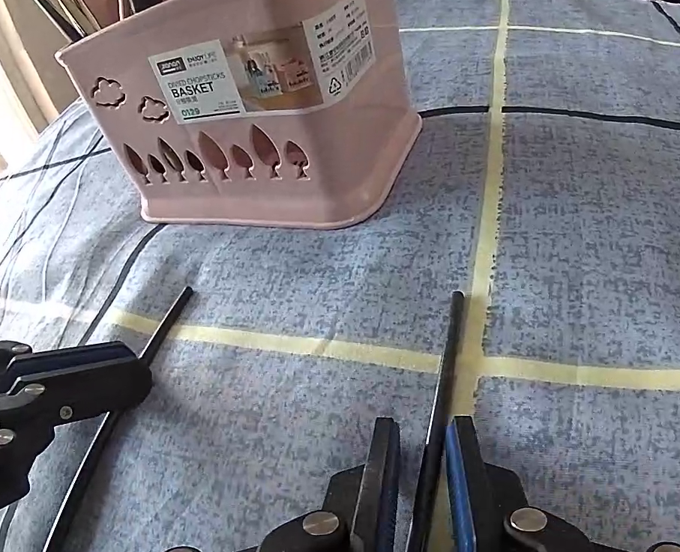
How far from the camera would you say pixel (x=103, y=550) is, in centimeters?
About 12.3 cm from the camera.
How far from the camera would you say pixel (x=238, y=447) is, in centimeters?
About 13.7 cm from the camera.
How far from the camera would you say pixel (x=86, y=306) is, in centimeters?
About 21.0 cm from the camera.
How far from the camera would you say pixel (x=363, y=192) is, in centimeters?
About 19.2 cm from the camera.
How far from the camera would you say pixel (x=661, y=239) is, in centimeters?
About 14.2 cm from the camera.
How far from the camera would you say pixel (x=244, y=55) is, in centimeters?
About 14.8 cm from the camera.
